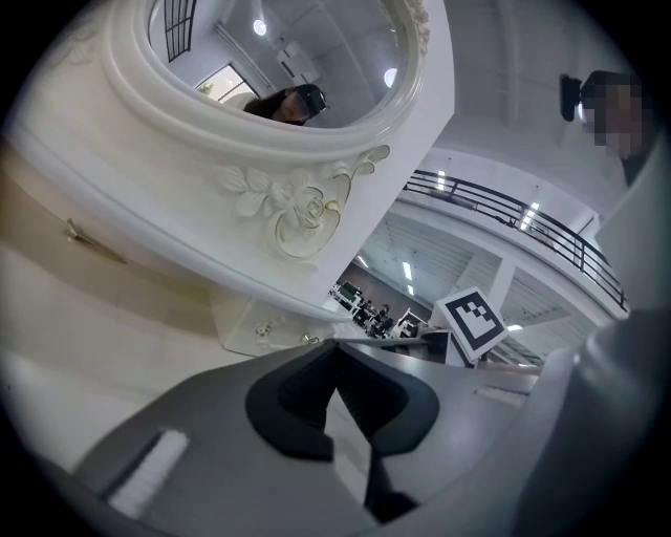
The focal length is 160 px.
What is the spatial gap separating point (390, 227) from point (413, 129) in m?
3.113

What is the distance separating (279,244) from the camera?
0.240 metres

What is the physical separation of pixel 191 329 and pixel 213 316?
0.125ft

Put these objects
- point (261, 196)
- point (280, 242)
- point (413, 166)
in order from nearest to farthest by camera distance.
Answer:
point (261, 196) < point (280, 242) < point (413, 166)

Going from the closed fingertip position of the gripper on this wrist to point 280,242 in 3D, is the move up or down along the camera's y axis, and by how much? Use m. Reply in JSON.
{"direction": "up", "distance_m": 0.092}

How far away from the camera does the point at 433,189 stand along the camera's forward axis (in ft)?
8.359

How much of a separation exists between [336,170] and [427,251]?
340.6cm

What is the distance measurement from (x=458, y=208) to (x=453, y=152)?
97.33 inches

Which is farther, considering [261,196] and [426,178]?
[426,178]

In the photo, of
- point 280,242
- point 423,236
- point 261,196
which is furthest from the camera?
point 423,236

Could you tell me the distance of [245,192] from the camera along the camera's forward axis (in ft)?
0.577

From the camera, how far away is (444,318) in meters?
0.127

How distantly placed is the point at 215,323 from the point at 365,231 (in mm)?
417

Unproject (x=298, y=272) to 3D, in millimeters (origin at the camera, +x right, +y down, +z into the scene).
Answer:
(-70, 10, 301)

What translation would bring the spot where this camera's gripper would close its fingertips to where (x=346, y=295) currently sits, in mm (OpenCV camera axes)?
(409, 918, 5239)

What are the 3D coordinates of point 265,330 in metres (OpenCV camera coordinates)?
(-0.069, 0.065, 0.146)

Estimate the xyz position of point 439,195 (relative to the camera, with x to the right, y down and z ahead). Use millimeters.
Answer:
(1936, -1312, 2451)

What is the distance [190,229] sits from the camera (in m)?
0.145

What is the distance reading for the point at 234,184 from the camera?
6.33 inches

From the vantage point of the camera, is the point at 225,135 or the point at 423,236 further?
the point at 423,236

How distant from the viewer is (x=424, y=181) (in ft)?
9.105

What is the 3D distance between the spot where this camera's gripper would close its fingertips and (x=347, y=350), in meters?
0.019

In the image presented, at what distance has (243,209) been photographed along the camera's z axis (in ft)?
0.604

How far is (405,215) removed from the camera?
2445mm

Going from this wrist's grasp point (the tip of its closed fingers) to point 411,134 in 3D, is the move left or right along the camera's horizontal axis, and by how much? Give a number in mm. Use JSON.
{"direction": "right", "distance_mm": 227}

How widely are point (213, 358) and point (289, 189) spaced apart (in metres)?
0.229

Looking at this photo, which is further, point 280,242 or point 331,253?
point 331,253
